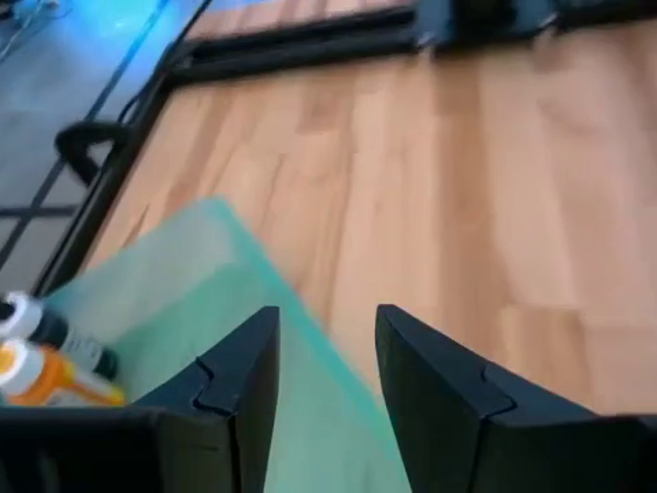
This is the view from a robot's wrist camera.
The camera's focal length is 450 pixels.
**Pushing the black-capped bottle at pixel [21, 319] from its right side in the image, would it travel toward the middle or the edge of the photo?**
the edge

**Which direction in the camera image, left or right, would you advise sending the gripper so it ends up nearer the black-capped bottle at pixel [21, 319]?**
left

**After a pan to centre the small yellow-capped orange bottle at pixel [30, 374] that stops halfway, on which side of centre does the small yellow-capped orange bottle at pixel [30, 374] remain, right or left?**
left

**Gust hitting the small yellow-capped orange bottle at pixel [30, 374] on its outward-facing side: would it move left or right in the photo?**
right

